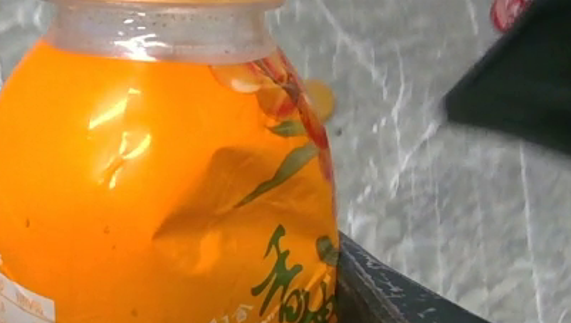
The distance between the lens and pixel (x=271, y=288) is 9.3 centimetres.
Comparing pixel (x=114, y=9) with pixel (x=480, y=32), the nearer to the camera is pixel (x=114, y=9).
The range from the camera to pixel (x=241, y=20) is 9.0 centimetres.
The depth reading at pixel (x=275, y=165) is 9.0 centimetres.
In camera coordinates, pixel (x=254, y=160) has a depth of 8.7 centimetres.
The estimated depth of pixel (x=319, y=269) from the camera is 10.1 centimetres.
